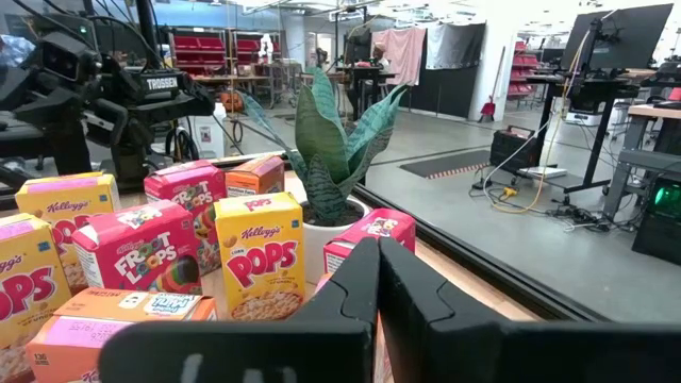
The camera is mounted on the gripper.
**Question:** Of the white pot seen at (320,234) and the red box seen at (386,222), which is closer to the fingertips on the gripper?
**Answer:** the red box

**Question:** Toward which side of the frame must the orange box seen at (256,177) be moved to get to the red box seen at (386,222)? Say left or right.
**Answer:** right

**Question:** The orange box seen at (256,177) is fixed. To meet it, should the red box seen at (386,222) go farther from the camera or closer to the camera? Reply with one of those two words.
**Answer:** farther

